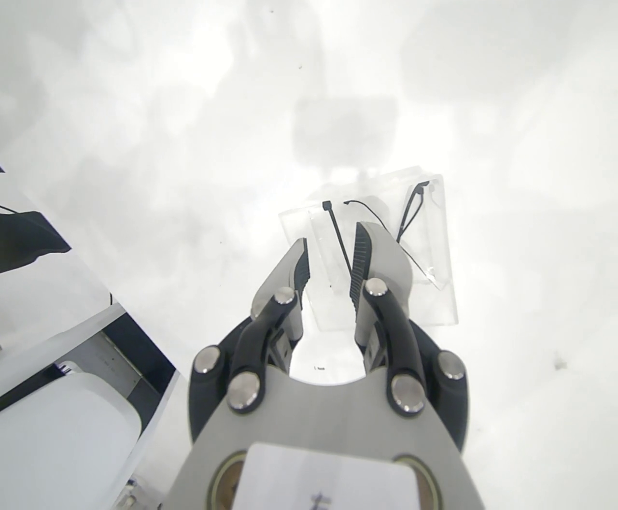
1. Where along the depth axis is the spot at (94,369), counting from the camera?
48.0 centimeters
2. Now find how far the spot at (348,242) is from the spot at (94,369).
68.4 centimeters
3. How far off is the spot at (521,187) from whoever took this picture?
13.5 centimeters
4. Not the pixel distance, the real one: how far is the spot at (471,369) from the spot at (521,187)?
15.9 centimeters
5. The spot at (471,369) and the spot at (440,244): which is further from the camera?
the spot at (471,369)
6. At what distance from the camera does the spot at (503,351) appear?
17.8 centimeters
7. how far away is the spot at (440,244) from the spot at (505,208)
4.5 centimeters
